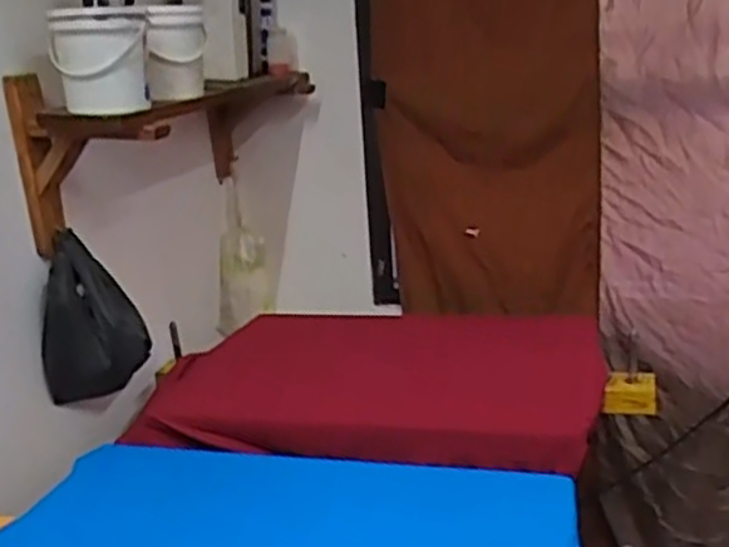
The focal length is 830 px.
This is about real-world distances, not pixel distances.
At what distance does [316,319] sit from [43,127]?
0.542 meters

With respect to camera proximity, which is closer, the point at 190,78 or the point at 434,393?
the point at 190,78

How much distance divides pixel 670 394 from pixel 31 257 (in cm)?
111.6

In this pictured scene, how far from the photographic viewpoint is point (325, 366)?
1.462m

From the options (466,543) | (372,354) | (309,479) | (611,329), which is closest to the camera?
(466,543)

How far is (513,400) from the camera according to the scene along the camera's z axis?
1493mm

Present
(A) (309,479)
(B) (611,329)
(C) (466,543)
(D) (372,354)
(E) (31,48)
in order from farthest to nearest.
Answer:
(B) (611,329), (D) (372,354), (E) (31,48), (A) (309,479), (C) (466,543)

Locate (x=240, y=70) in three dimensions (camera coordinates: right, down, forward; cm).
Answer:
(-21.6, -35.2, 145.8)

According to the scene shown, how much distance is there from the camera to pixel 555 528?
0.877 metres

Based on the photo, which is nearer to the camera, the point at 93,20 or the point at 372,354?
the point at 93,20

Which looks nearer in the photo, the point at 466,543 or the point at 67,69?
the point at 466,543

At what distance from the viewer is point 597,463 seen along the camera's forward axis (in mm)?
1609

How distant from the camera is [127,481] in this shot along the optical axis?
1018mm

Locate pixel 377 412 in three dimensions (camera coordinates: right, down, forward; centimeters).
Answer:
(2.3, 24.8, 149.0)

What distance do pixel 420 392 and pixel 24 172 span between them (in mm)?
728

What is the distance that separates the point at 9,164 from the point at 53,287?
0.179m

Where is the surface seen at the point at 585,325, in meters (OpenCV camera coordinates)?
(0.380, 0.090, 1.416)

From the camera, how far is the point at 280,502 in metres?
0.980

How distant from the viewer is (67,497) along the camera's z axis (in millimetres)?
1019

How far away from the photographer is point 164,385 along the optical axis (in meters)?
1.330

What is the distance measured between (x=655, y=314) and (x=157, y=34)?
0.993 meters

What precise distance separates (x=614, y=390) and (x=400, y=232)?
591mm

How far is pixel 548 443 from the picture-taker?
3.453 feet
